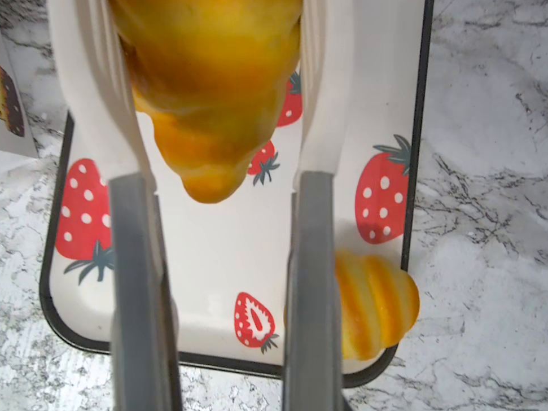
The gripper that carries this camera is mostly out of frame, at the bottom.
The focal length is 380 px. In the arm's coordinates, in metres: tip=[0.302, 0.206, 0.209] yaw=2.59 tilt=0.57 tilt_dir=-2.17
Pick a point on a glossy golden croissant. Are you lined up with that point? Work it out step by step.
Glossy golden croissant: at (199, 1)
Going straight down, the gripper lands at: (224, 278)
Offset right in the picture ≈ -0.009 m
Offset up in the picture ≈ 0.091 m
Picture right, in the arm's axes = (cos(yaw), sin(yaw)) = (cos(2.59), sin(2.59)) = (-0.852, 0.524)
Picture up, in the arm's axes = (-sin(yaw), cos(yaw)) = (-0.524, -0.852)
Move = offset right × picture right + offset up × picture up = -0.009 × (-0.852, 0.524) + 0.091 × (-0.524, -0.852) = (-0.040, -0.082) m
Goal = tip + move = (0.302, 0.206) + (-0.040, -0.082) = (0.262, 0.124) m
Distance to move = √((-0.040)² + (-0.082)²) = 0.091 m
Lined up (within 0.02 m)? 0.091 ≥ 0.02, so no
